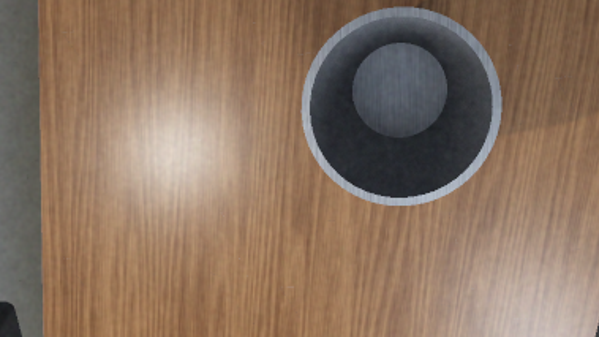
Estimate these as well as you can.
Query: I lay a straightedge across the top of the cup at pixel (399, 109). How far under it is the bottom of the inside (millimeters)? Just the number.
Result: 114
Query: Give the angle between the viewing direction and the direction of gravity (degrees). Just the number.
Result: 14
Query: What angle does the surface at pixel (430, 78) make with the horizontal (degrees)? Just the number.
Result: 0
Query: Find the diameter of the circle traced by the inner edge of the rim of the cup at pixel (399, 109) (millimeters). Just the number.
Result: 87
